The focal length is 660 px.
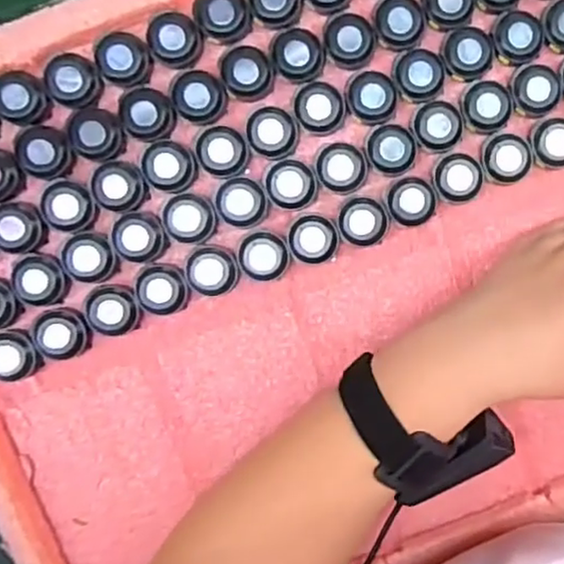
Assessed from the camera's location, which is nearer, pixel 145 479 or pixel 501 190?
pixel 501 190

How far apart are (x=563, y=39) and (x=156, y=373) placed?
0.31 meters

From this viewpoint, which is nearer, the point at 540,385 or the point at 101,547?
the point at 540,385

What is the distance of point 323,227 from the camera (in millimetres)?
381

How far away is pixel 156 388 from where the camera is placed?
413 millimetres

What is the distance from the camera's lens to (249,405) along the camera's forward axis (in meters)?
0.41

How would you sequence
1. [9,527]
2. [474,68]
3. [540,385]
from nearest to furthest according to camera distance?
[540,385], [474,68], [9,527]

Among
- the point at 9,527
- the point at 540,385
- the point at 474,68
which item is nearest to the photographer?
the point at 540,385

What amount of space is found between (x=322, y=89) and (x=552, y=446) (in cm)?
25.3

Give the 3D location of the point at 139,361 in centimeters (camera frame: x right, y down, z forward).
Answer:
(-8.0, 4.7, 41.5)

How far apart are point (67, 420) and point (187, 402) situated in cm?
7.1

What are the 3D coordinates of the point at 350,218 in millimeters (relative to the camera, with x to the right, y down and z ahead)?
(41, -37, 380)

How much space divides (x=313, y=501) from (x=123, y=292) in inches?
6.36

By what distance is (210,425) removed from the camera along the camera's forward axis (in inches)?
16.14

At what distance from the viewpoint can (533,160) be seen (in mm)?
368

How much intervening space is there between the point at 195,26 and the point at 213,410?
22.2 centimetres

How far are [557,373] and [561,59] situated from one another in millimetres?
190

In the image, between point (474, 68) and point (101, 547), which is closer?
point (474, 68)

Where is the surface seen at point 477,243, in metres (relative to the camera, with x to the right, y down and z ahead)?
(0.117, -0.023, 0.379)

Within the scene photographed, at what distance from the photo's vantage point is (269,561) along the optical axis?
34.2 cm

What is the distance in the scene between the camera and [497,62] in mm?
369

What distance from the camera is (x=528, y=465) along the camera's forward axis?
381 millimetres

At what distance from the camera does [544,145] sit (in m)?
0.36
